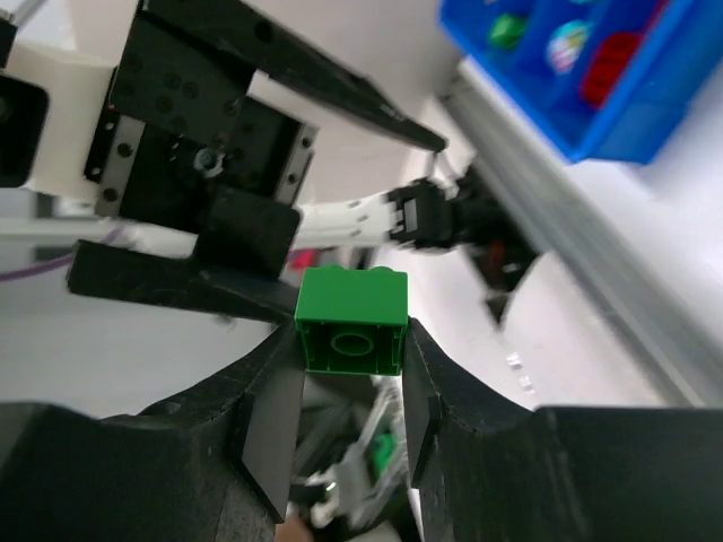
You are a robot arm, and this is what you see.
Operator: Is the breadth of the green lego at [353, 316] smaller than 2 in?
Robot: yep
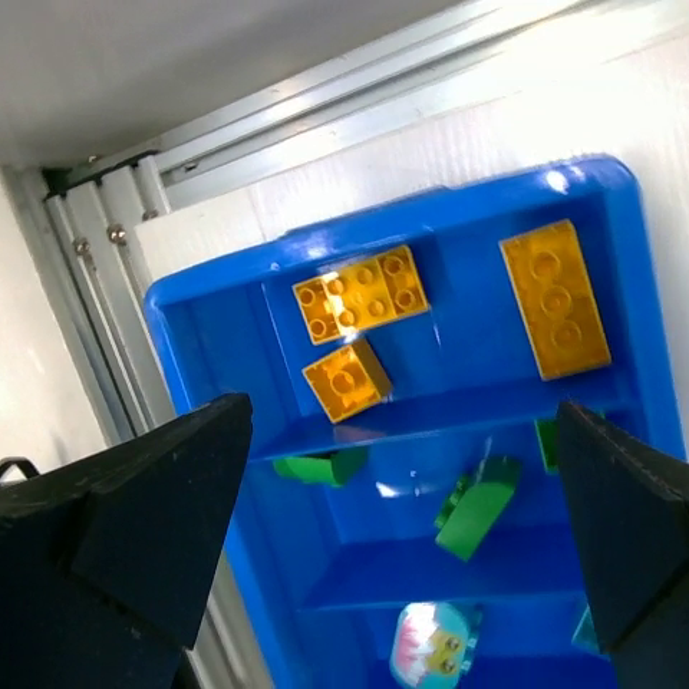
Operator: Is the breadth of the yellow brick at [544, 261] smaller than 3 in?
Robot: yep
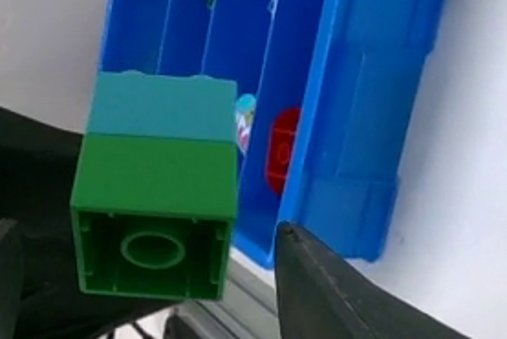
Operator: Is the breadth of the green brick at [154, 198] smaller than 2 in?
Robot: yep
